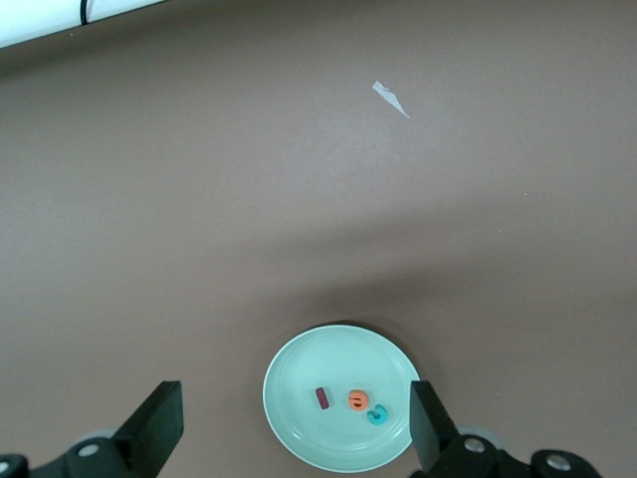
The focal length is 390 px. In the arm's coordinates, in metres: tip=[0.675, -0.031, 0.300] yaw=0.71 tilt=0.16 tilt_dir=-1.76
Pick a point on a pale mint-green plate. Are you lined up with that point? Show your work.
Pale mint-green plate: at (341, 358)
Spot straight below the gripper: (345, 247)
Gap right in the image ≈ -0.005 m
Gap up in the image ≈ -0.141 m
Image right, in the arm's axes = (cos(yaw), sin(yaw)) = (cos(0.71), sin(0.71)) = (0.758, 0.652)
Image up, in the arm's axes = (-sin(yaw), cos(yaw)) = (-0.652, 0.758)
Move = gap right · image right + gap up · image up = -0.005 · (0.758, 0.652) + (-0.141) · (-0.652, 0.758) = (0.088, -0.110) m
New position = tip + move = (0.675, -0.031) + (0.088, -0.110) = (0.763, -0.141) m
Length of the move = √(0.088² + (-0.110)²) = 0.141 m
Lined up (within 0.02 m)? 0.141 ≥ 0.02, so no
